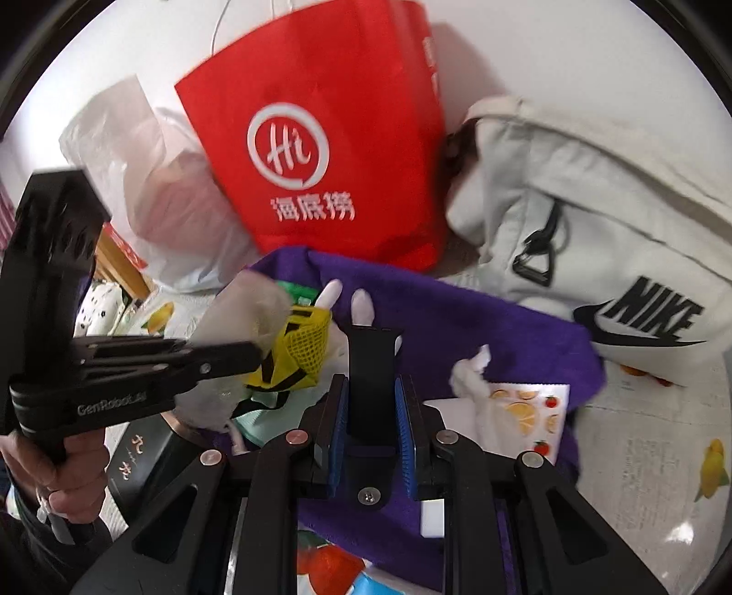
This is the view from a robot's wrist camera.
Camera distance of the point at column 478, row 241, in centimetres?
23.8cm.

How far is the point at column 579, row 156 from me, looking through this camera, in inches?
4.6in, roughly.

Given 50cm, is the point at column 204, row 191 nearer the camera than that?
yep

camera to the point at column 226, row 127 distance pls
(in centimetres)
Roughly 20.0cm.

